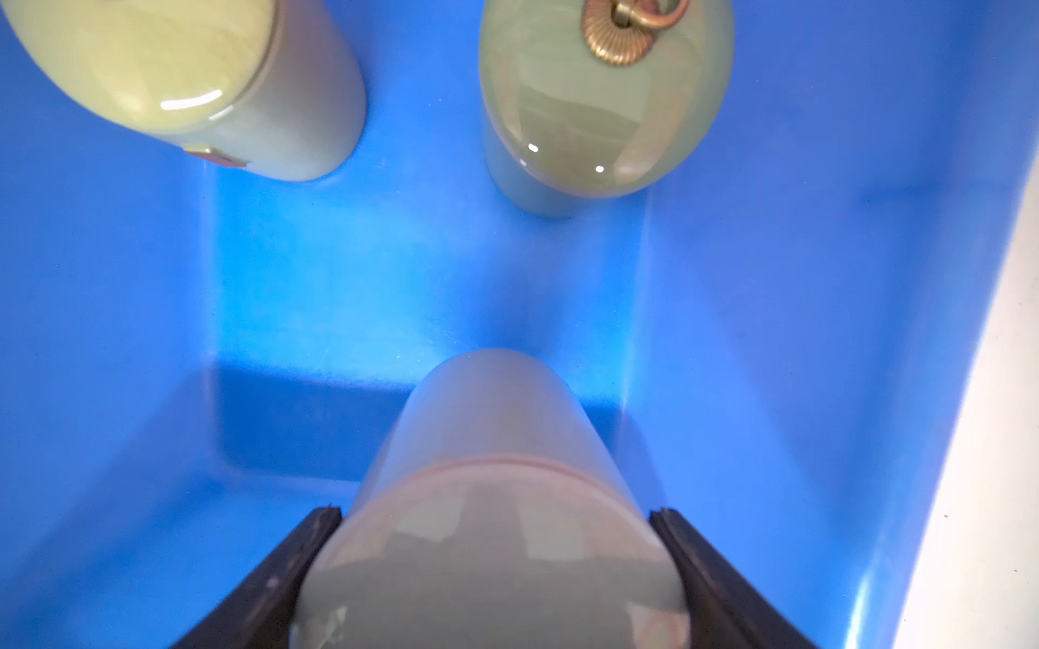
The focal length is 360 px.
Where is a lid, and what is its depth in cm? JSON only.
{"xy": [499, 553], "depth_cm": 6.7}
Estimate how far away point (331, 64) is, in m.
0.157
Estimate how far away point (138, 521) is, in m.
0.176
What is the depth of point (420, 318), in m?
0.210
